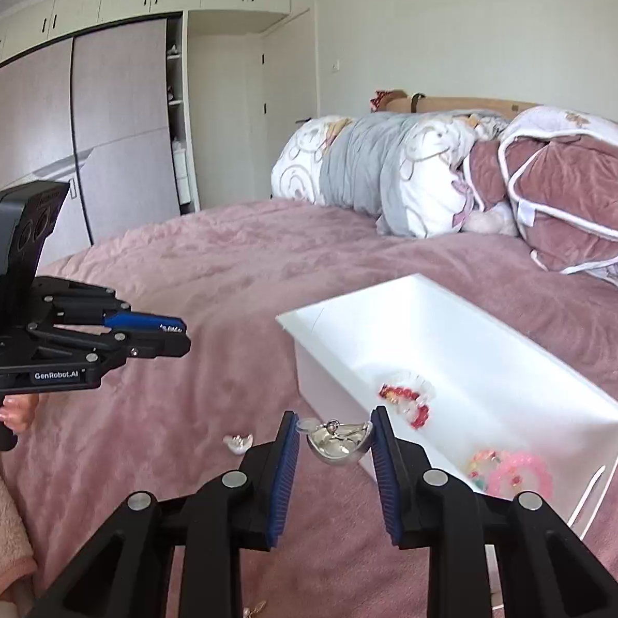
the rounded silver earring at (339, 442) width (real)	2.2 cm.
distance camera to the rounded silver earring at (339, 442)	10.8 cm.
